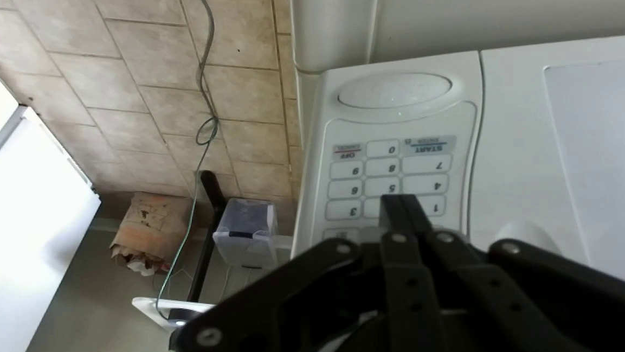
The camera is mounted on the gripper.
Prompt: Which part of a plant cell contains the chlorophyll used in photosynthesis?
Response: Chlorophyll is contained in the chloroplasts of a plant cell.

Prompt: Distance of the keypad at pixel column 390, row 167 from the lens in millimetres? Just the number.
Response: 202

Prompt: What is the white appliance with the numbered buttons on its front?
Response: A microwave oven

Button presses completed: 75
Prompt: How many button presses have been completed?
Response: A total of 75 button presses have been completed.

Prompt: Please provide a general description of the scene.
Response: The view is turned on its side and shows a white microwave with a number keypad, with a black gripper in front of it. Beige tiles cover the wall to the left, and a thin cable runs across them. Further down on the left are a brown, worn-looking item and a translucent container.

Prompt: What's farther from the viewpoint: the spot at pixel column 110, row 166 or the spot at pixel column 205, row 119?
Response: spot at pixel column 110, row 166

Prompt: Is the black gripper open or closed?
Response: Closed

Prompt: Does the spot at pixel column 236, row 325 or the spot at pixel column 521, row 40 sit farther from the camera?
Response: spot at pixel column 521, row 40

